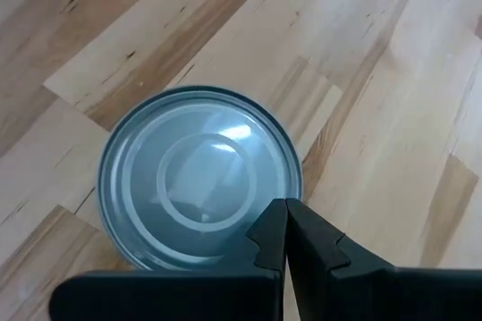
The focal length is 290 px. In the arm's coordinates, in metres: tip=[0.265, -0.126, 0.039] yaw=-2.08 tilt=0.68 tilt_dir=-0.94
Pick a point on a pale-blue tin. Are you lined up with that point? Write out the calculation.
Pale-blue tin: pixel (200, 178)
Going straight down, the gripper lands at: (249, 220)
Offset right in the image ≈ -0.031 m
Offset up in the image ≈ 0.014 m
Image right, in the arm's axes = (cos(yaw), sin(yaw)) = (cos(-2.08), sin(-2.08)) = (-0.487, -0.873)
Image up, in the arm's axes = (-sin(yaw), cos(yaw)) = (0.873, -0.487)
Move = offset right × image right + offset up × image up = -0.031 × (-0.487, -0.873) + 0.014 × (0.873, -0.487) = (0.027, 0.020) m
New position = tip + move = (0.265, -0.126) + (0.027, 0.020) = (0.292, -0.106) m
Distance to move = √(0.027² + 0.020²) = 0.034 m
Lined up (within 0.02 m)? 0.034 ≥ 0.02, so no
